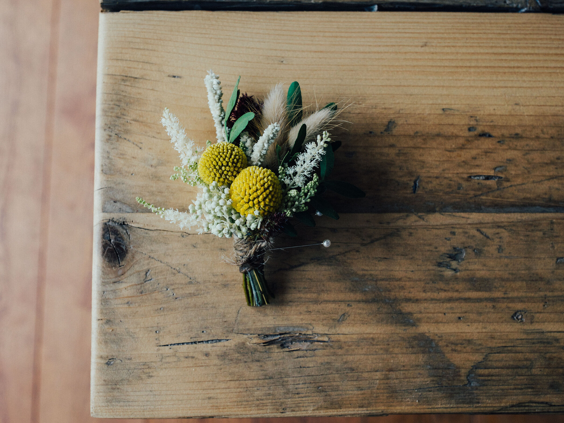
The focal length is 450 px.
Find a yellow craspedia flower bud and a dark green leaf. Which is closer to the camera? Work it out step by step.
Yellow craspedia flower bud: at (256, 192), depth: about 21.9 cm
Dark green leaf: at (232, 100), depth: about 24.3 cm
Depths: 21.9 < 24.3
Answer: yellow craspedia flower bud
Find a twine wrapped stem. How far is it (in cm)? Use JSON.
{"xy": [253, 270], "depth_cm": 25.8}
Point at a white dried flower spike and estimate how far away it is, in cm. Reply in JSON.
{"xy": [216, 105], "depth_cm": 24.6}
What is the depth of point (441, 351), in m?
0.270
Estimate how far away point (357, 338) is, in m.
0.269
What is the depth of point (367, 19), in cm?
28.7
